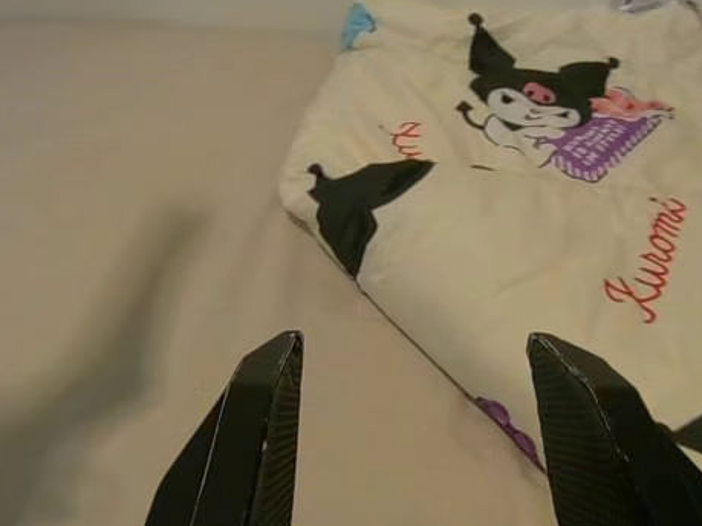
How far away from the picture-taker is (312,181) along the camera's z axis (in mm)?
597

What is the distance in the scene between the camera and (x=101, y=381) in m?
0.51

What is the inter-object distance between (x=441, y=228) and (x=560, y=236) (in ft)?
0.31

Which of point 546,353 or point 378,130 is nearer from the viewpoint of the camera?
point 546,353

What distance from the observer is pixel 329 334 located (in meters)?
0.54

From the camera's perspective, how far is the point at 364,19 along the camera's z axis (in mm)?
788

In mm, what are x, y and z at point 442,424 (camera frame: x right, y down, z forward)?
(73, 129, 492)

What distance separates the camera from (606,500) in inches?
3.08

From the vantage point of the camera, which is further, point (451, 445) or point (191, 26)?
point (191, 26)

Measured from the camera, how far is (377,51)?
0.75 metres

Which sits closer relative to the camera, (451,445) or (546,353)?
(546,353)

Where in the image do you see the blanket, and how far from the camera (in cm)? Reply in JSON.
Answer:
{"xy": [595, 219], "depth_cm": 51.2}

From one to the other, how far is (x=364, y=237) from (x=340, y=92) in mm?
238

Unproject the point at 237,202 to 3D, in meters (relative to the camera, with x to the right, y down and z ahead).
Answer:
(-0.116, -0.061, 0.641)

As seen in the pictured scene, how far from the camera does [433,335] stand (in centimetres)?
50.1

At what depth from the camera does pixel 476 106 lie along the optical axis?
0.69 meters

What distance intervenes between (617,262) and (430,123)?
0.26 metres

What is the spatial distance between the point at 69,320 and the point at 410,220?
1.004 feet
